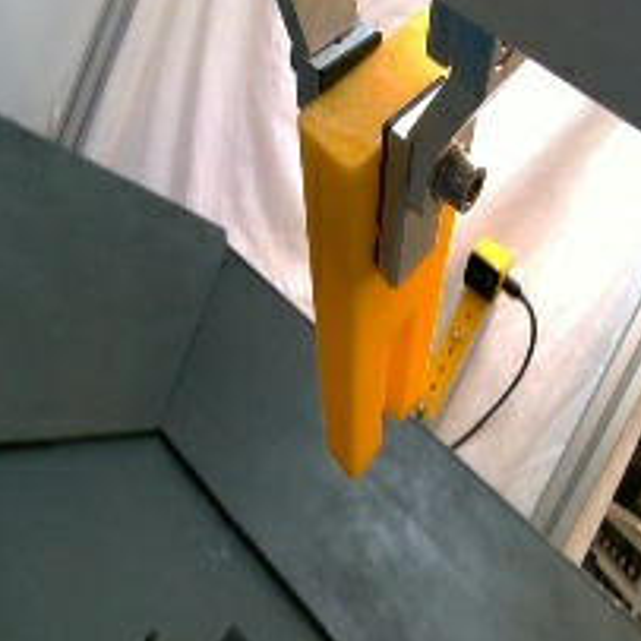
What depth does the camera see the point at [168, 607] at in inches? No need to be exact.

15 inches.

Need depth of the point at [639, 377] from the camera. I need it in inches. No need to be exact.

20 inches.

What depth would a depth sensor at the camera report for the point at [134, 149] in inches? No need to be exact.

36 inches.

Which is the more distant of the point at [118, 633] and the point at [225, 86]?

The point at [225, 86].

Pick the nearer of the point at [611, 459] and the point at [7, 61].

The point at [611, 459].

The point at [134, 149] and the point at [639, 377]: distance in inches? No need to be exact.

33 inches.

